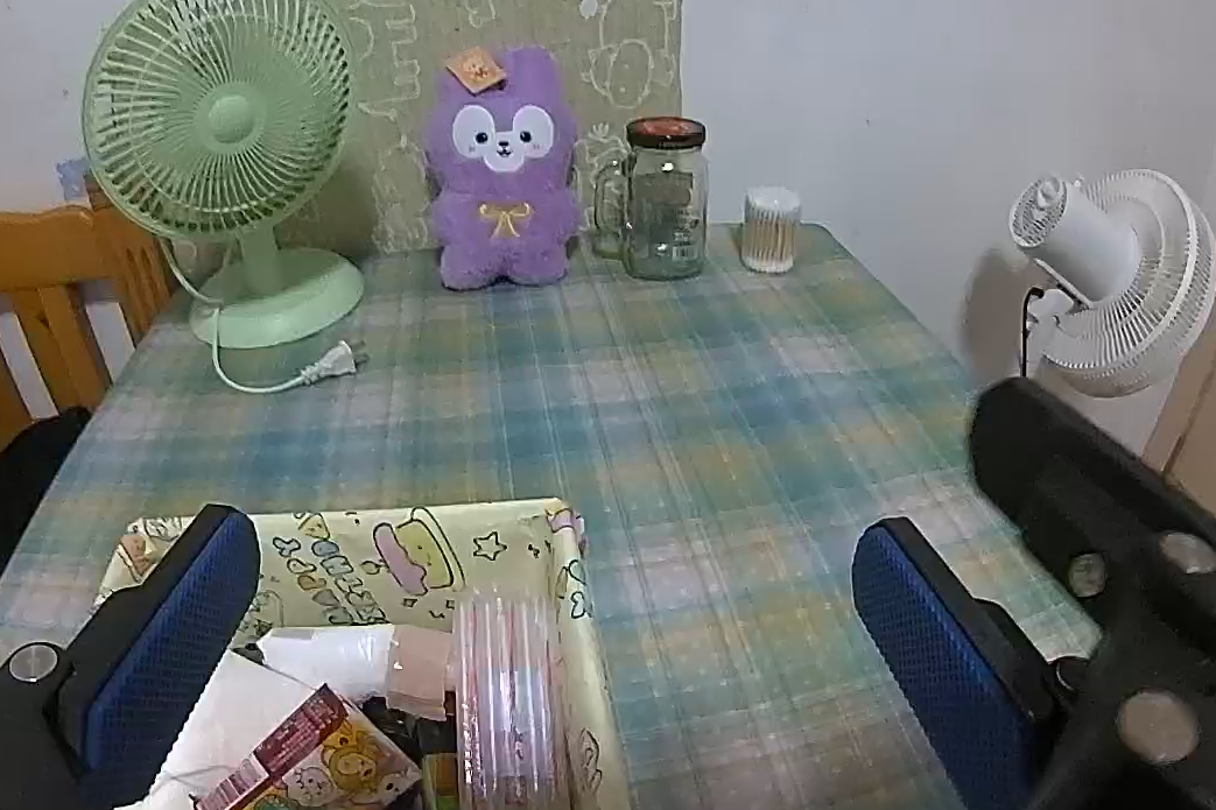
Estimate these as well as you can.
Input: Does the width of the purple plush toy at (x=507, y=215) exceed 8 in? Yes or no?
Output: no
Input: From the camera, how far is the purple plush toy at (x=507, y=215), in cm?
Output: 63.3 cm
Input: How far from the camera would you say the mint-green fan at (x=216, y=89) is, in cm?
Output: 44.7 cm
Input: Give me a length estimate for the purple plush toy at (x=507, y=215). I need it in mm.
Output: 181 mm
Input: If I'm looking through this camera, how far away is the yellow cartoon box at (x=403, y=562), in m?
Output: 0.285 m
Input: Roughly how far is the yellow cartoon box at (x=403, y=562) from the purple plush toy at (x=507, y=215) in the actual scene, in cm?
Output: 39.7 cm
